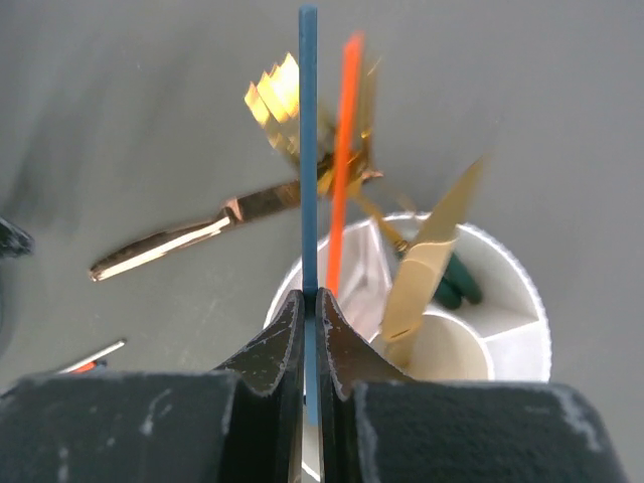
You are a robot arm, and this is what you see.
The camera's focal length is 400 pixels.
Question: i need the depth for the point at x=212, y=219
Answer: 0.279 m

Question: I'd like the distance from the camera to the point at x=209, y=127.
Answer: 0.279 m

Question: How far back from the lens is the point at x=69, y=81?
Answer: 0.270 m

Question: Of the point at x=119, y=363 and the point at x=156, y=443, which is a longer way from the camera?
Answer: The point at x=119, y=363

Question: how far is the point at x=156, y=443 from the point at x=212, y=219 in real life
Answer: 0.259 m

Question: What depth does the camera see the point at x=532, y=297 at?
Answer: 0.201 m

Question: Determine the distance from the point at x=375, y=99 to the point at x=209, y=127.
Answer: 0.121 m

